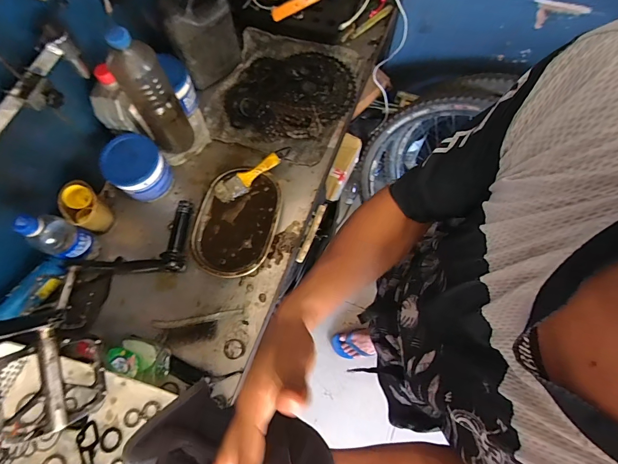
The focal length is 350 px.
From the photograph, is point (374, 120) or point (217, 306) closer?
point (217, 306)

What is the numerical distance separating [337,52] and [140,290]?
65.7 centimetres

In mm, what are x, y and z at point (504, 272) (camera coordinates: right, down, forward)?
(136, 28, 243)

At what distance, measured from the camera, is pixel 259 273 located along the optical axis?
2.142 feet

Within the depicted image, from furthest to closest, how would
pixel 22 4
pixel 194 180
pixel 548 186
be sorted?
pixel 194 180 → pixel 22 4 → pixel 548 186

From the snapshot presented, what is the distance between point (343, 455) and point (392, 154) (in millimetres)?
1140

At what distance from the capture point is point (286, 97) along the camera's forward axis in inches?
29.44

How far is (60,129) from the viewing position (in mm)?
601

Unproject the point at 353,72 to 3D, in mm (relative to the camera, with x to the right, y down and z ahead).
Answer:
(99, -355, 777)

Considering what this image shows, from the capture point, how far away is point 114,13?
0.602 metres

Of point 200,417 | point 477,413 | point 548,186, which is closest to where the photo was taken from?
point 548,186

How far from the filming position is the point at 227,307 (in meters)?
0.640

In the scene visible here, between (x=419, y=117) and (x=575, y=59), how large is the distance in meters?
0.992

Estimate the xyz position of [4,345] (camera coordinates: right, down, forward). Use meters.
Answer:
(-0.498, 0.185, 0.570)

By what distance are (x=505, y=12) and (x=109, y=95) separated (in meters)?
0.986

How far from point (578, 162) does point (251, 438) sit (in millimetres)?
307

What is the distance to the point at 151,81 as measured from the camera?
56.4cm

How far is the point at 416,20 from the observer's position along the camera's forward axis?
3.316 ft

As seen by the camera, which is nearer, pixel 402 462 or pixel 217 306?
pixel 402 462

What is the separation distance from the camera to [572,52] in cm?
22.3

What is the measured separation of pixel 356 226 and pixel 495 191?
170 millimetres

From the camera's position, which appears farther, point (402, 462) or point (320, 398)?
point (320, 398)

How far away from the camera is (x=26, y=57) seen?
19.55 inches
